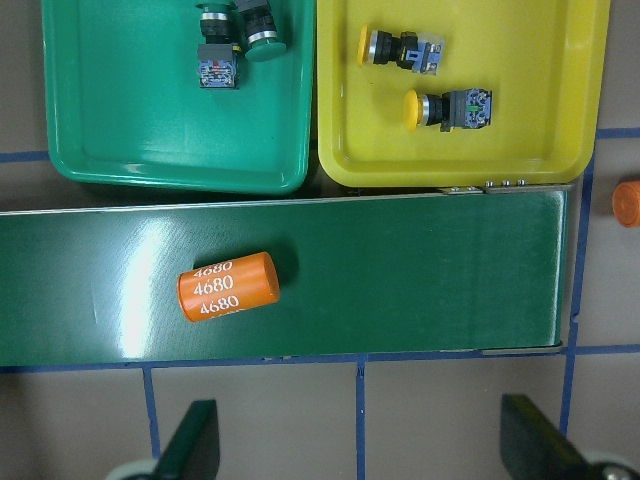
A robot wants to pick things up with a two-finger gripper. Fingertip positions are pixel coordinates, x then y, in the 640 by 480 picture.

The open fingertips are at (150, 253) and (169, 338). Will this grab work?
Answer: No

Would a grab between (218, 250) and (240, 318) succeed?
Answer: Yes

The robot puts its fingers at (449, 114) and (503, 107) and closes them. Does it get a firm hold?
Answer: No

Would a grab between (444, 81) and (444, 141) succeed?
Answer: Yes

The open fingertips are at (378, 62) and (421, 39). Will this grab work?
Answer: No

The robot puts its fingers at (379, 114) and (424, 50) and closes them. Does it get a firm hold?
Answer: No

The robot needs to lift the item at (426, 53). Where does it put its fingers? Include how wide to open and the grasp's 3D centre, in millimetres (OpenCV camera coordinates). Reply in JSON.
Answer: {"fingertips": [[391, 80], [402, 20]], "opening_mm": 55, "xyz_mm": [72, -182, 447]}

